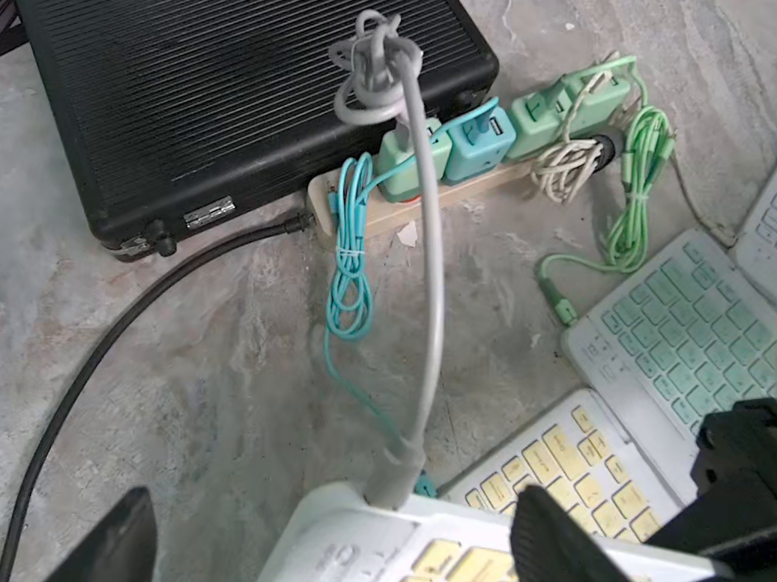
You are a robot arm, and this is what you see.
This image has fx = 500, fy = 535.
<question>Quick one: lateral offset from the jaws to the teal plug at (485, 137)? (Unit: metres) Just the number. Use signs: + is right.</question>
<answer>0.096</answer>
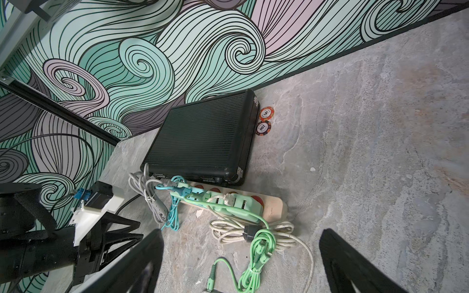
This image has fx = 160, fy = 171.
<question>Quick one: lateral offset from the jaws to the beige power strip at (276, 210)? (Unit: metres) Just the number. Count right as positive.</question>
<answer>0.057</answer>
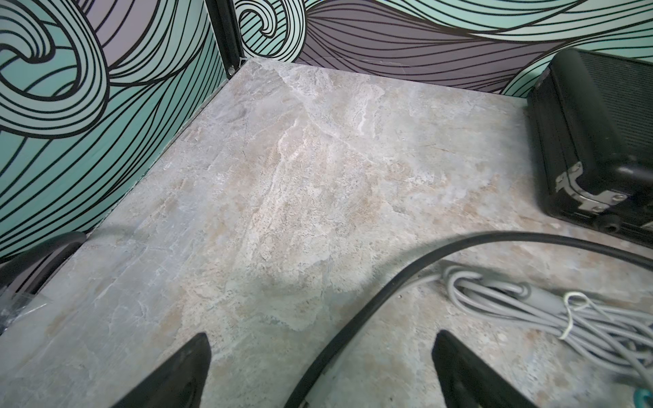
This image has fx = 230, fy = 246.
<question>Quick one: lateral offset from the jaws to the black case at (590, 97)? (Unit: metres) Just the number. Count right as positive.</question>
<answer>0.237</answer>
